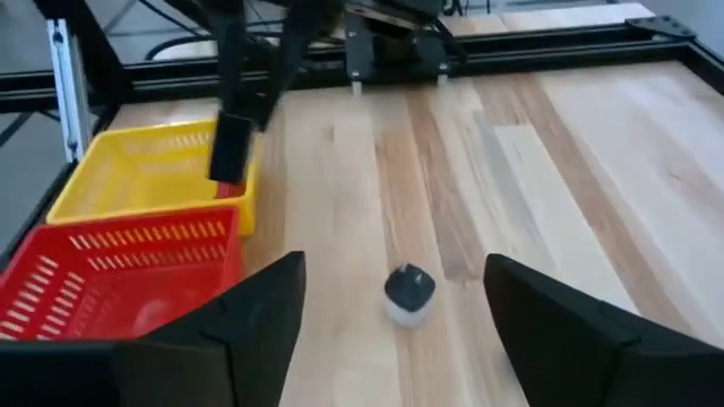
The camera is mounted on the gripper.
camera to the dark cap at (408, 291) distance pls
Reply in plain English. Relative to the camera, the dark cap at (408, 291) sits at a depth of 24.2cm.
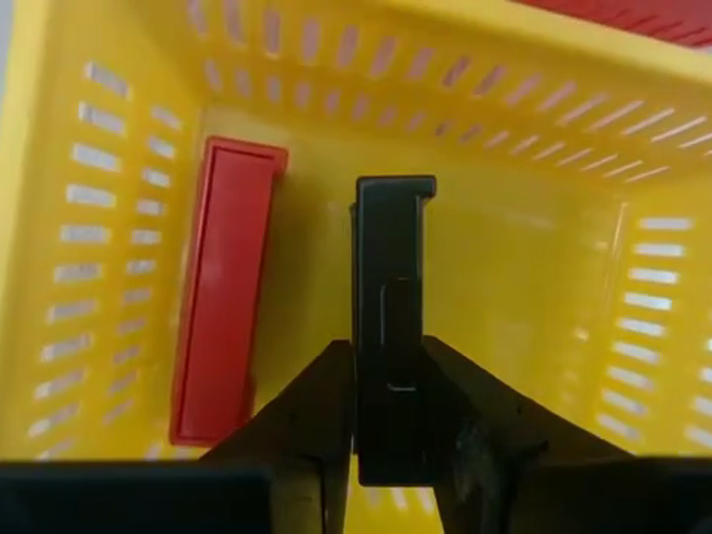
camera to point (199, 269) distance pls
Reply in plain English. Relative to the camera, point (199, 269) sits at a depth of 9.5cm.
